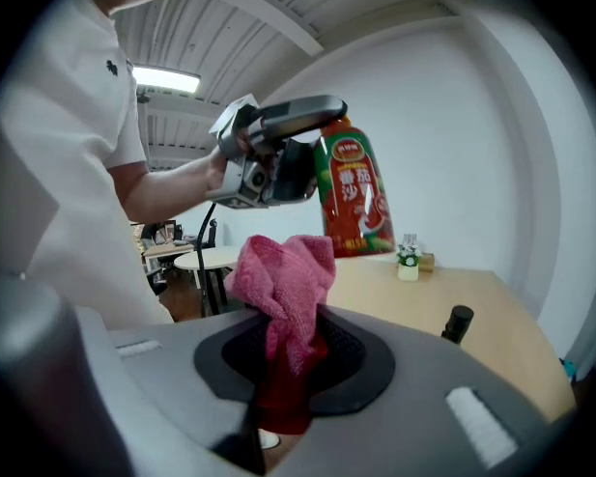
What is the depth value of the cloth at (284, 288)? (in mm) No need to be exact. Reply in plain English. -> Along the camera's viewing axis, the cloth at (284, 288) is 88 millimetres out.
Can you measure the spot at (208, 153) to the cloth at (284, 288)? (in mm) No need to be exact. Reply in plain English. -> The Euclidean distance from the spot at (208, 153) to the cloth at (284, 288) measures 4169 millimetres.
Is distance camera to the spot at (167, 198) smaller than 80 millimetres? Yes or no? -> No.
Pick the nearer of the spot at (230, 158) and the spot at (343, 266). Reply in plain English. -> Looking at the spot at (230, 158) and the spot at (343, 266), what sits nearer the lens is the spot at (230, 158).
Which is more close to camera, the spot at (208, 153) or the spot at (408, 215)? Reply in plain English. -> Comparing the spot at (208, 153) and the spot at (408, 215), the smaller distance from the camera belongs to the spot at (408, 215).
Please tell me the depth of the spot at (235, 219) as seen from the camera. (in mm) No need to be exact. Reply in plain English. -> Measured from the camera, the spot at (235, 219) is 2193 millimetres away.
